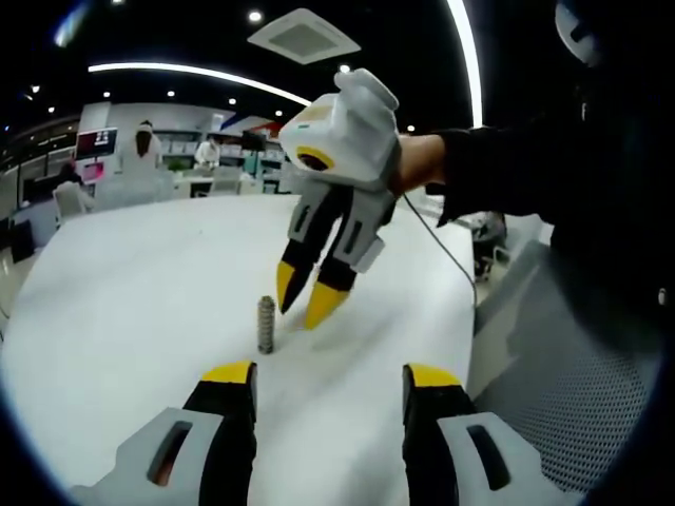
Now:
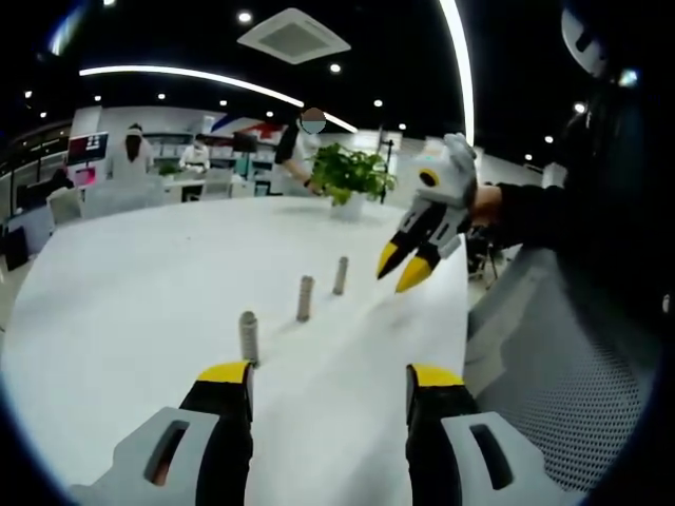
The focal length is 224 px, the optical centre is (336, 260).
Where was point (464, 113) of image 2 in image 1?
[472, 116]
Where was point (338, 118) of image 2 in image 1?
hidden
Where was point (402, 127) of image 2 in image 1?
[410, 128]
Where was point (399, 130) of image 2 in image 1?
[407, 131]
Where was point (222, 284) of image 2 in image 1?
[233, 276]
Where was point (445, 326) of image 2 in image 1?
[451, 323]
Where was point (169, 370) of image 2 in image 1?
[179, 357]
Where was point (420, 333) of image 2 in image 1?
[426, 329]
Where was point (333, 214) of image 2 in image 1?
hidden
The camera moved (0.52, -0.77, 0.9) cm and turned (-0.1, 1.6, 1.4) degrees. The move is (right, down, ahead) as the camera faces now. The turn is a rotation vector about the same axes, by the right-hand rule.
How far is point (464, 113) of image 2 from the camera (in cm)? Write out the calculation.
In image 1: (472, 116)
Lens distortion: too large to triangulate
Depth ≈ 273.3 cm
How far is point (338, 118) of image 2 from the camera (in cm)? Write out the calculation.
In image 1: hidden, so can't triangulate
Depth ≈ 426.7 cm
